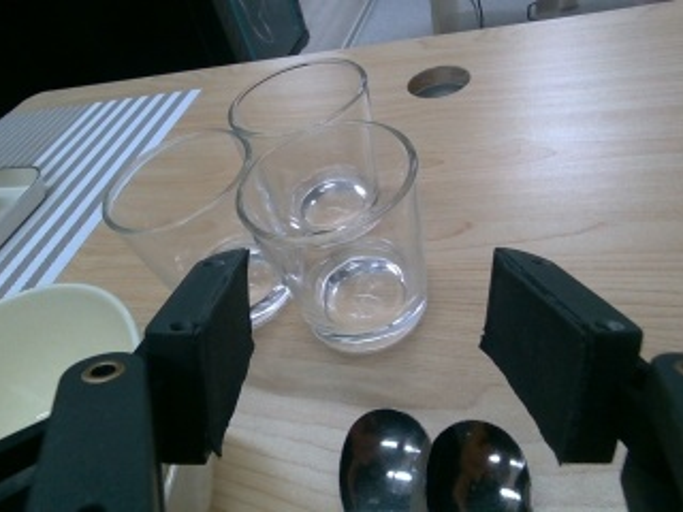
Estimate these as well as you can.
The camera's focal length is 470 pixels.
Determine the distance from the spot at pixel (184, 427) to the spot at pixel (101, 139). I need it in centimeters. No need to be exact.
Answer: 46 centimeters
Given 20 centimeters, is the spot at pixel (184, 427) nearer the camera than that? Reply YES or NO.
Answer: YES
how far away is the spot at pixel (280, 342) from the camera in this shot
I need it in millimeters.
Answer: 239 millimeters
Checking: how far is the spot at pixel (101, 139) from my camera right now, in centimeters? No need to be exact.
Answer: 46 centimeters
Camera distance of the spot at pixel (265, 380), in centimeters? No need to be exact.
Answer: 23 centimeters
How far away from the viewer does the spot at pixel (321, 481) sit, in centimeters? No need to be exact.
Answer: 19 centimeters
